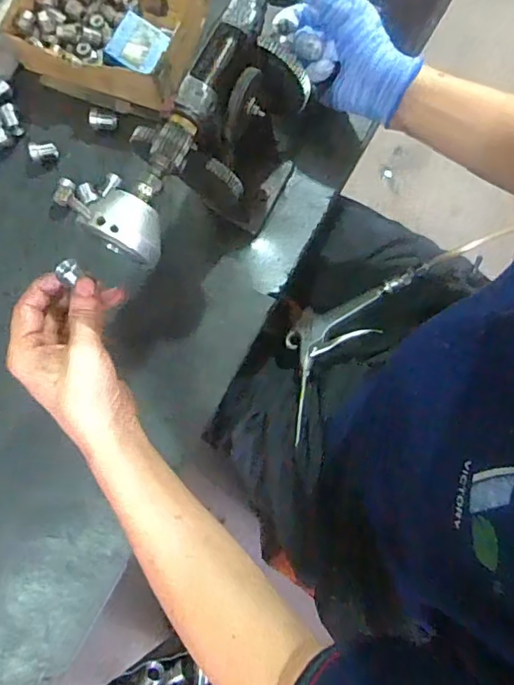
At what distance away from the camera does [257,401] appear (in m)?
0.593

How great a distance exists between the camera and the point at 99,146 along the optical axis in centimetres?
51.2

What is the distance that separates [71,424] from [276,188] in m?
0.293

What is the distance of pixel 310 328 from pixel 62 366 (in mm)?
341

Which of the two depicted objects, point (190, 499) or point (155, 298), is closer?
point (190, 499)

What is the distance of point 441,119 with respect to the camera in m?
0.445

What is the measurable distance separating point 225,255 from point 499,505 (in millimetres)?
333

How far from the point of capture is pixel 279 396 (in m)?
0.594

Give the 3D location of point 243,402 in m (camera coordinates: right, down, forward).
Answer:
(-0.016, 0.069, 0.593)

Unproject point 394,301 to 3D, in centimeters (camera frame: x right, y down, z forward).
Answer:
(15.3, -4.6, 57.4)

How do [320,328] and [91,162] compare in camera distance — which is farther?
[320,328]

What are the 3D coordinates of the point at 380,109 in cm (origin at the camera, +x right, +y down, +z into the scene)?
(10.8, -20.4, 45.0)

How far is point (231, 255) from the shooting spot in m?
0.488

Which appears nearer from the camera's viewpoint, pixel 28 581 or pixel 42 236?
pixel 28 581

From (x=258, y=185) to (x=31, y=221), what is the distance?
220mm

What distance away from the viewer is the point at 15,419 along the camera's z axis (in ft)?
1.494

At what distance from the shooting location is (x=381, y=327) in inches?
22.64

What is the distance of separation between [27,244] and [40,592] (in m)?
0.310

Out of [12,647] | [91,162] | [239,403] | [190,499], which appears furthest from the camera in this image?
[239,403]

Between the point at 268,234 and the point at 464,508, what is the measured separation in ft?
1.051

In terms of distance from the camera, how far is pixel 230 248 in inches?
19.23

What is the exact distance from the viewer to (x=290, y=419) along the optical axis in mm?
577

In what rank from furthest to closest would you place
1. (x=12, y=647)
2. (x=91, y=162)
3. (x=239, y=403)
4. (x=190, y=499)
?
1. (x=239, y=403)
2. (x=91, y=162)
3. (x=12, y=647)
4. (x=190, y=499)
